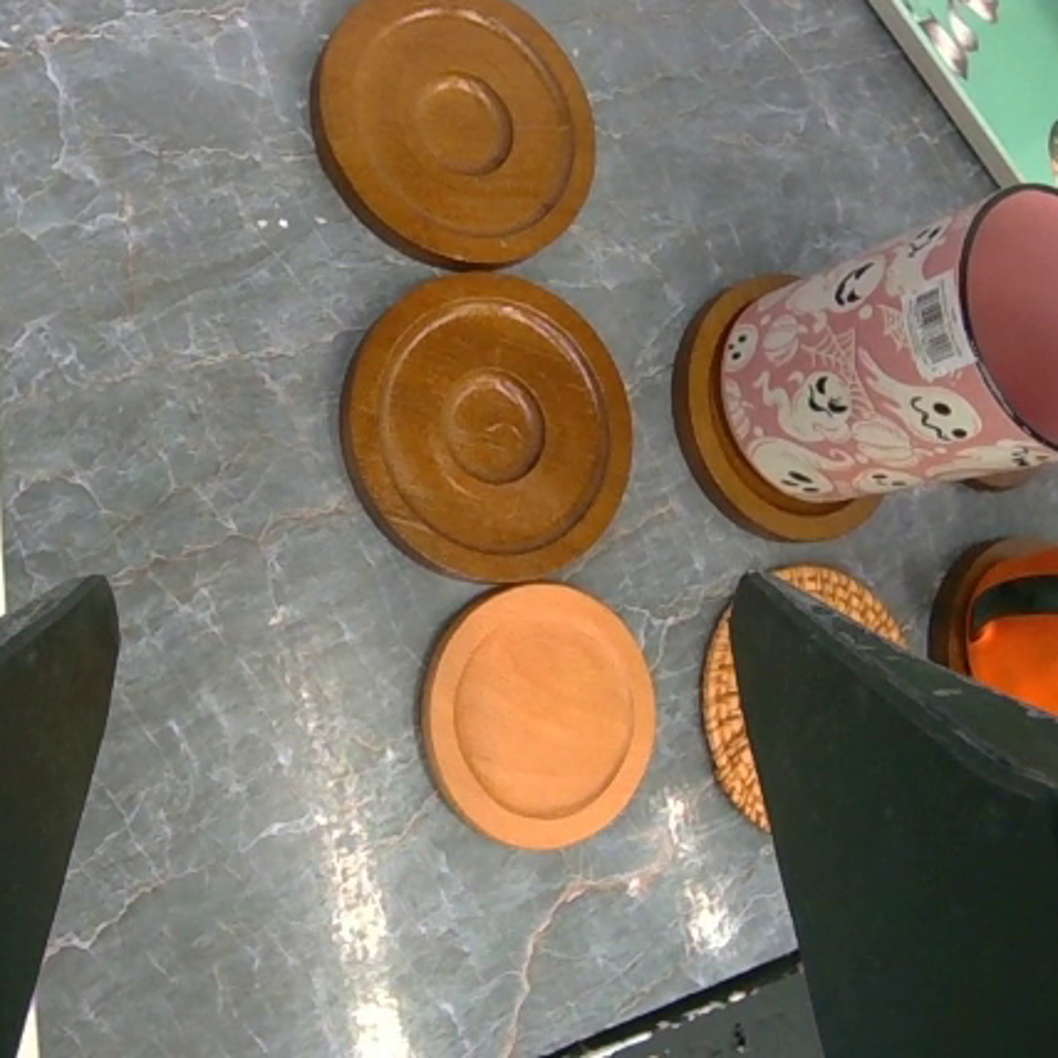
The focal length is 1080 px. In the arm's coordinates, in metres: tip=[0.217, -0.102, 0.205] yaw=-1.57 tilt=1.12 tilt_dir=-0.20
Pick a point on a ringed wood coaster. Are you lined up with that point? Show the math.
Ringed wood coaster: pixel (786, 519)
Where the gripper would land if lowered vertically: (176, 647)
Gap right in the image ≈ 0.231 m
Gap up in the image ≈ 0.052 m
Image right, in the arm's axes = (cos(yaw), sin(yaw)) = (cos(-1.57), sin(-1.57)) = (0.001, -1.000)
Image up, in the arm's axes = (-sin(yaw), cos(yaw)) = (1.000, 0.001)
Move = gap right × image right + gap up × image up = 0.231 × (0.001, -1.000) + 0.052 × (1.000, 0.001) = (0.052, -0.231) m
Goal = tip + move = (0.217, -0.102) + (0.052, -0.231) = (0.269, -0.333) m
Distance to move = √(0.052² + (-0.231)²) = 0.237 m
Lined up (within 0.02 m)? 0.237 ≥ 0.02, so no
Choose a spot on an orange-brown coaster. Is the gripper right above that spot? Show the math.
Orange-brown coaster: pixel (538, 709)
Where the gripper would land if lowered vertically: (176, 647)
Gap right in the image ≈ 0.123 m
Gap up in the image ≈ -0.020 m
Image right, in the arm's axes = (cos(yaw), sin(yaw)) = (cos(-1.57), sin(-1.57)) = (0.001, -1.000)
Image up, in the arm's axes = (-sin(yaw), cos(yaw)) = (1.000, 0.001)
Move = gap right × image right + gap up × image up = 0.123 × (0.001, -1.000) + (-0.020) × (1.000, 0.001) = (-0.020, -0.123) m
Goal = tip + move = (0.217, -0.102) + (-0.020, -0.123) = (0.197, -0.225) m
Distance to move = √((-0.020)² + (-0.123)²) = 0.125 m
Lined up (within 0.02 m)? 0.125 ≥ 0.02, so no
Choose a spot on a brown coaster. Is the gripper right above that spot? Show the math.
Brown coaster: pixel (452, 115)
Where the gripper would land if lowered vertically: (176, 647)
Gap right in the image ≈ 0.089 m
Gap up in the image ≈ 0.192 m
Image right, in the arm's axes = (cos(yaw), sin(yaw)) = (cos(-1.57), sin(-1.57)) = (0.001, -1.000)
Image up, in the arm's axes = (-sin(yaw), cos(yaw)) = (1.000, 0.001)
Move = gap right × image right + gap up × image up = 0.089 × (0.001, -1.000) + 0.192 × (1.000, 0.001) = (0.192, -0.089) m
Goal = tip + move = (0.217, -0.102) + (0.192, -0.089) = (0.409, -0.191) m
Distance to move = √(0.192² + (-0.089)²) = 0.212 m
Lined up (within 0.02 m)? 0.212 ≥ 0.02, so no
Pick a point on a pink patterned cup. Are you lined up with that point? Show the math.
Pink patterned cup: pixel (947, 362)
Where the gripper would land if lowered vertically: (176, 647)
Gap right in the image ≈ 0.202 m
Gap up in the image ≈ 0.081 m
Image right, in the arm's axes = (cos(yaw), sin(yaw)) = (cos(-1.57), sin(-1.57)) = (0.001, -1.000)
Image up, in the arm's axes = (-sin(yaw), cos(yaw)) = (1.000, 0.001)
Move = gap right × image right + gap up × image up = 0.202 × (0.001, -1.000) + 0.081 × (1.000, 0.001) = (0.081, -0.202) m
Goal = tip + move = (0.217, -0.102) + (0.081, -0.202) = (0.298, -0.304) m
Distance to move = √(0.081² + (-0.202)²) = 0.218 m
Lined up (within 0.02 m)? 0.218 ≥ 0.02, so no
